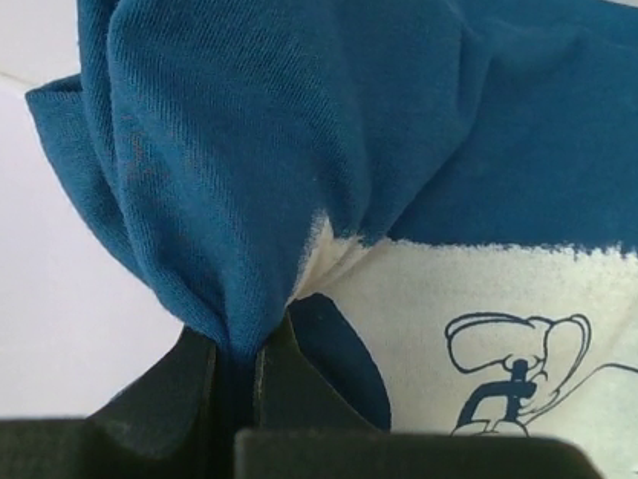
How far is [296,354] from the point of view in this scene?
10.6 centimetres

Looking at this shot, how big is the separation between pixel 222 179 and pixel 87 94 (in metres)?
0.032

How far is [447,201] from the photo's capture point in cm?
18.0

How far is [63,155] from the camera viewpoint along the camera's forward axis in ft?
0.401

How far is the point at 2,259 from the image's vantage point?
0.312m

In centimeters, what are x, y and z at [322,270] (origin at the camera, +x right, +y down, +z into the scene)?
(0.0, 0.7, 13.4)

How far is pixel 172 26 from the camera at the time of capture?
3.83 inches

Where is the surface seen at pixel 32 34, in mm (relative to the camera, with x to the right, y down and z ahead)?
(-138, -99, 278)

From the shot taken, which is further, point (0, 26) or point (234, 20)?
point (0, 26)

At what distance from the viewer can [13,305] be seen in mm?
315

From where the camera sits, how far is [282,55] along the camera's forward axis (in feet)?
0.347

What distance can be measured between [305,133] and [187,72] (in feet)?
0.082

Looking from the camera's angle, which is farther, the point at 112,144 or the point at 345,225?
the point at 345,225

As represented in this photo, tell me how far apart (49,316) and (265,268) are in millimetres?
271

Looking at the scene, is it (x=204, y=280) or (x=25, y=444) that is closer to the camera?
(x=25, y=444)

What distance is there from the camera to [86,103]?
10.9 centimetres

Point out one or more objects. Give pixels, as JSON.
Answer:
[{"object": "navy blue t-shirt", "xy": [390, 123]}]

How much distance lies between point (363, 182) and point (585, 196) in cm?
9.7
